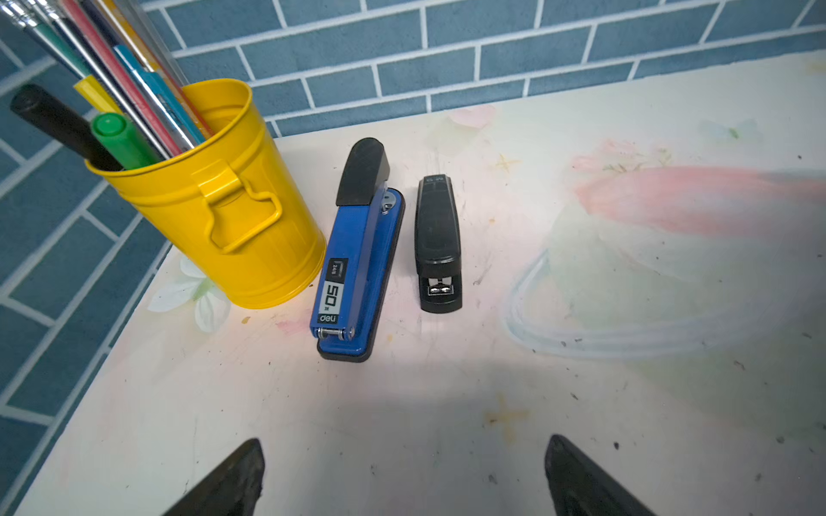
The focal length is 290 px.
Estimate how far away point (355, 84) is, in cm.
36.9
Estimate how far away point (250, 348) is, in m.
0.20
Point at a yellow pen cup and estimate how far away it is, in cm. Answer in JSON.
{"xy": [214, 196], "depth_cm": 14.8}
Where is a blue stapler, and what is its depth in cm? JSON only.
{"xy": [358, 267], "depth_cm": 17.6}
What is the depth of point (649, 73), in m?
0.36
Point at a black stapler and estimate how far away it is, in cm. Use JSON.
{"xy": [437, 241], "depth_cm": 18.1}
